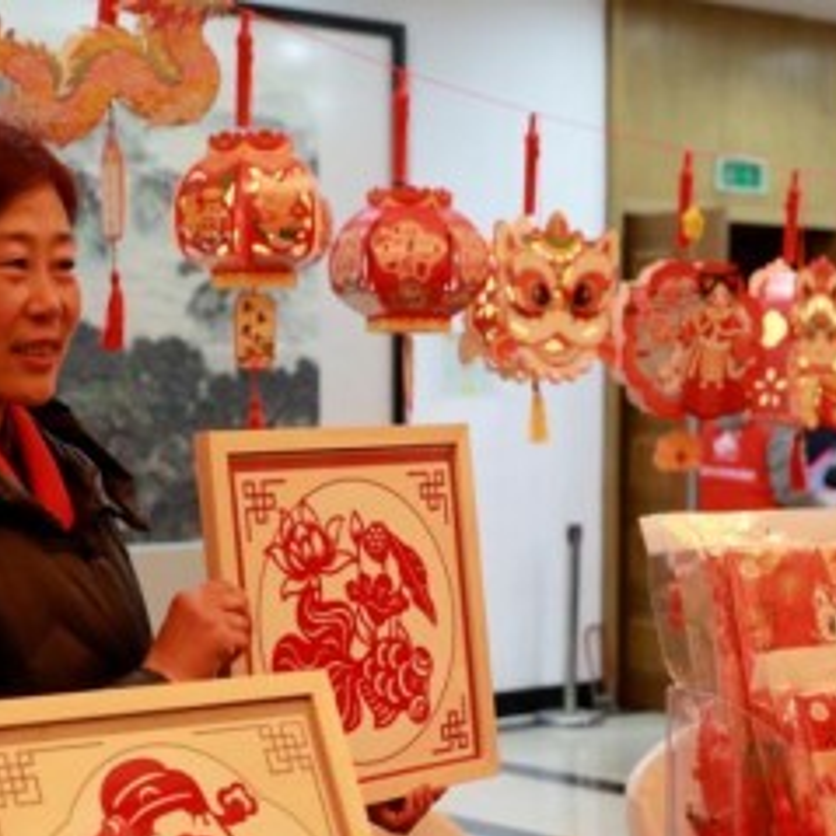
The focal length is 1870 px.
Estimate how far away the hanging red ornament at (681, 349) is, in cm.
334.8
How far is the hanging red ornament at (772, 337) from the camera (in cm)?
360.4
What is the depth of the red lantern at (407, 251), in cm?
293.0
